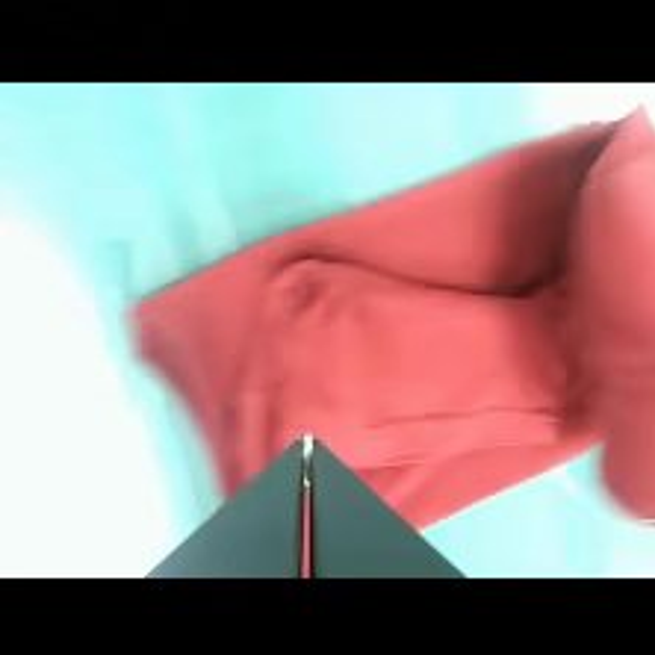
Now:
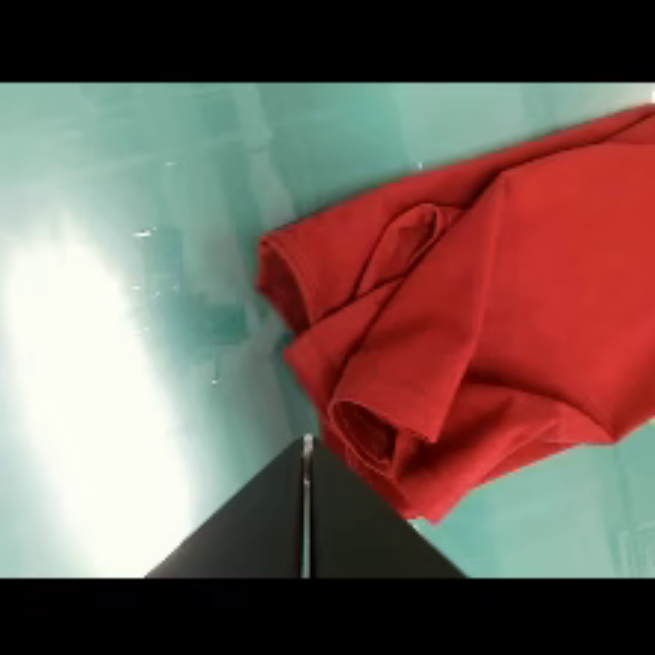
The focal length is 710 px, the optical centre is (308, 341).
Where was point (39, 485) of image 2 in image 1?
out of view
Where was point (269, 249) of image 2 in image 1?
[142, 314]
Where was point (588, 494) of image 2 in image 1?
[499, 543]
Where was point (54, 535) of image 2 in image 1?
out of view
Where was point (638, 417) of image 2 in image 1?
[542, 466]
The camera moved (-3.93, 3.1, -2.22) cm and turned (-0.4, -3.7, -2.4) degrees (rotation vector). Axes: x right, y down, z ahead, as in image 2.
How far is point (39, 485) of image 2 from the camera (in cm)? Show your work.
Same point in image 1: out of view, so can't triangulate
Depth ~ 40.8 cm
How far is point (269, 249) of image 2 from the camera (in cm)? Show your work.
Same point in image 1: (142, 314)
Lens distortion: small
Corrected for the turn = (142, 314) rotated by (0.4, 3.7, 2.4) degrees = (191, 304)
Shift in x = 191 - 269 = -78 px
Pixels from centre = 191 - 308 = -117 px
Depth = (focal length * move right - pixels from centre * move ahead) / shift = (710 * (-3.93) - (-117) * (-2.22)) / (-78) = (-2790.3 - 259.74) / (-78) = -3050.04 / (-78) = 39.1 cm
